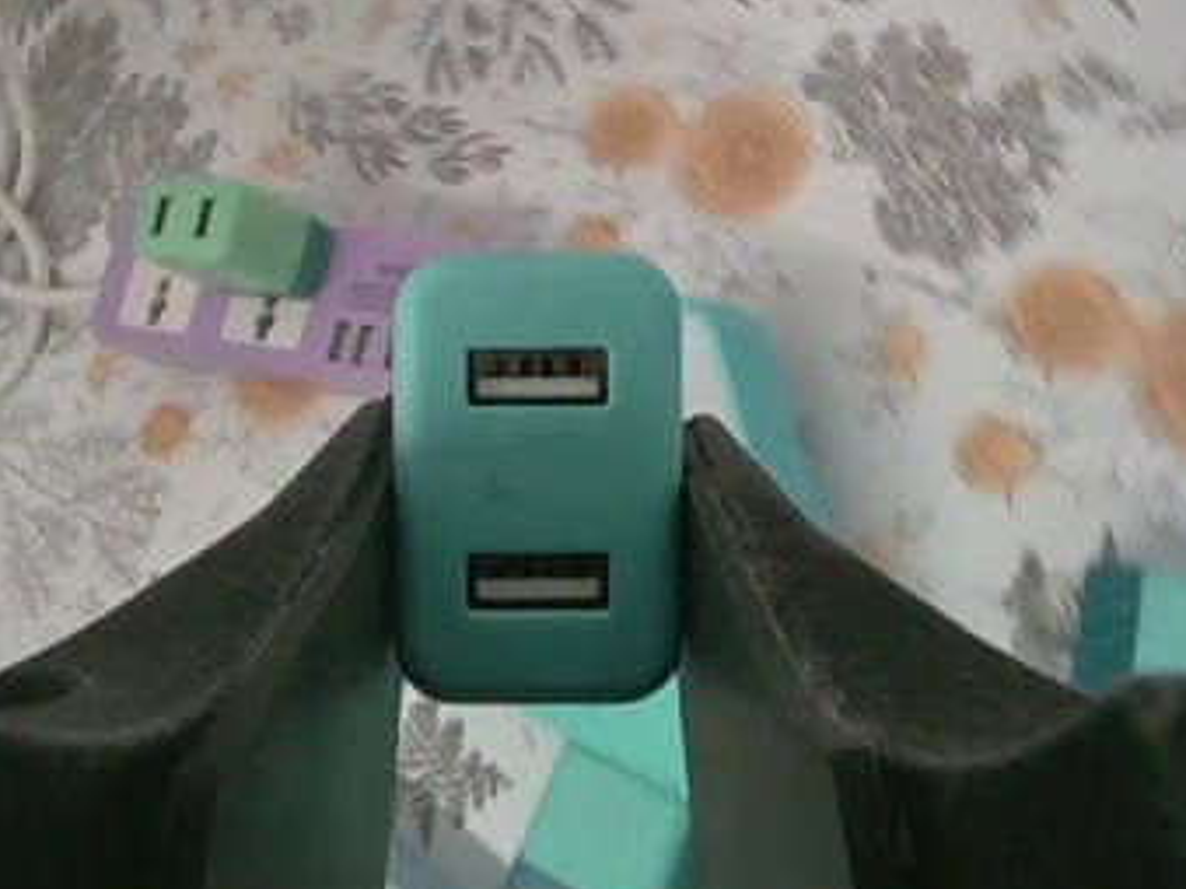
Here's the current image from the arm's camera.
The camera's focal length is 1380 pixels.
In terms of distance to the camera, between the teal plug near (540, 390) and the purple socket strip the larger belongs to the purple socket strip.
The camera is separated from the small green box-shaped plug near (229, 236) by 40 centimeters.
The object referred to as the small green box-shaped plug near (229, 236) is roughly 6 centimeters long.
